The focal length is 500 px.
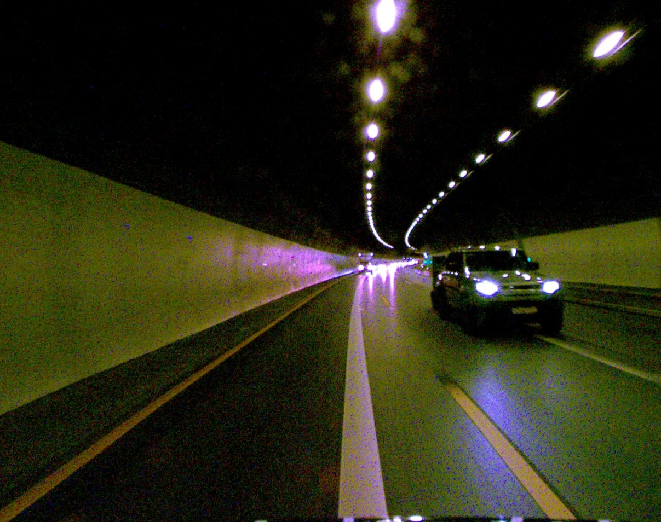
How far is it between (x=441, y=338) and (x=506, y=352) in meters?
1.85

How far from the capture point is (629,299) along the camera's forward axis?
13131 millimetres

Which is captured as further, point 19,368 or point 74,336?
point 74,336

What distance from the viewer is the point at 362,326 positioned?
12.8 metres

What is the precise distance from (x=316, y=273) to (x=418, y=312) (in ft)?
94.5

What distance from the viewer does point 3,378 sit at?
5.78m

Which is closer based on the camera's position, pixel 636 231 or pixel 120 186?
pixel 120 186

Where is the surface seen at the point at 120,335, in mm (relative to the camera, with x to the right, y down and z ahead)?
(-3529, 1259, 8580)

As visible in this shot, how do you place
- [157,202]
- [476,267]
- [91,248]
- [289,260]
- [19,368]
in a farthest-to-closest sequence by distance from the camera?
[289,260] > [476,267] > [157,202] > [91,248] > [19,368]

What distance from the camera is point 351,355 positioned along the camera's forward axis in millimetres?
9083

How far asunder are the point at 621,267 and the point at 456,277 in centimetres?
1564

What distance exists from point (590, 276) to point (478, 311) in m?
18.2

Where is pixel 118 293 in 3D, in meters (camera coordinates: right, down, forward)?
(-3.63, 0.56, 8.77)

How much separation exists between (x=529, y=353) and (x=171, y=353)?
264 inches

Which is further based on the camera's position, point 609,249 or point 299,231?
point 299,231

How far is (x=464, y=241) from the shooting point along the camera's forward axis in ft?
207

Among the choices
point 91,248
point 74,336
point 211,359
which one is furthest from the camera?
point 211,359

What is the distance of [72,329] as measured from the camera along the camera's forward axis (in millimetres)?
7332

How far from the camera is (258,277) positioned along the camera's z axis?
67.8 ft

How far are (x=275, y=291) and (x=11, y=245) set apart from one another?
57.6ft

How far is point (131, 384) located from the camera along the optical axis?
7.25m

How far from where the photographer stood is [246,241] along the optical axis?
18.1m

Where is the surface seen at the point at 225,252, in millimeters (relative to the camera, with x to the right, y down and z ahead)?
(-3207, -255, 15623)
